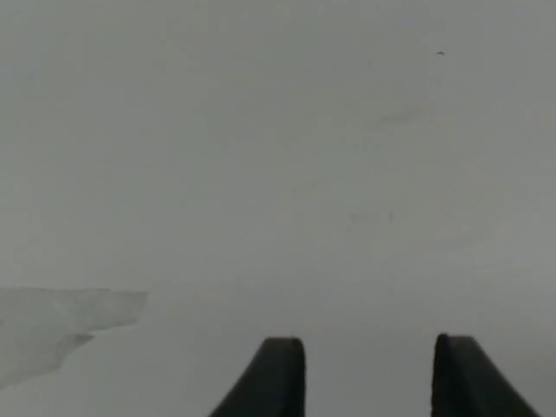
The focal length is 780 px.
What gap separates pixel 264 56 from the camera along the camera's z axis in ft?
1.147

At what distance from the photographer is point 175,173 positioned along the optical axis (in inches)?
12.01

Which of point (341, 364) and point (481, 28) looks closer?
point (341, 364)

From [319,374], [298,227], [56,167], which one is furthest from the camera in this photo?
[56,167]

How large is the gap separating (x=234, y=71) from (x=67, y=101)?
0.074 m

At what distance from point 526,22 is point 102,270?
209 millimetres

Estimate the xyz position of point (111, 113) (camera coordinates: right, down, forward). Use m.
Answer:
(-0.070, -0.040, 0.337)

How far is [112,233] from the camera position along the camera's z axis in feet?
0.946

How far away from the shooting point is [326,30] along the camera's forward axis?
14.05 inches

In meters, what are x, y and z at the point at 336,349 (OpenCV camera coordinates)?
(0.018, 0.043, 0.239)

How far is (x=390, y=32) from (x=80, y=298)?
17.9 centimetres

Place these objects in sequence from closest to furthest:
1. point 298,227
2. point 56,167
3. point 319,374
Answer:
point 319,374
point 298,227
point 56,167

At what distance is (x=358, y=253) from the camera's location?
263 millimetres

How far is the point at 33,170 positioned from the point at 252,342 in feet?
0.422

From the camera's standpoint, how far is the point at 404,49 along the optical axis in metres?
0.338

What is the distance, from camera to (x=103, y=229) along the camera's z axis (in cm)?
29.1

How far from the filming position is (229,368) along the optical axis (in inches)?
9.49

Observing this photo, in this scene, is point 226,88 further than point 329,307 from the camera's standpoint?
Yes

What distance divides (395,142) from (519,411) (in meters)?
0.213

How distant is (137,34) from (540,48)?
7.38 inches

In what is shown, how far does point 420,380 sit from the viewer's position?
0.227 m

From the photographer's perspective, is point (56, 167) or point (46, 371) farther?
point (56, 167)

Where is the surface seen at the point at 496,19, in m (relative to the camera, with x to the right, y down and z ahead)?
(0.098, -0.085, 0.344)
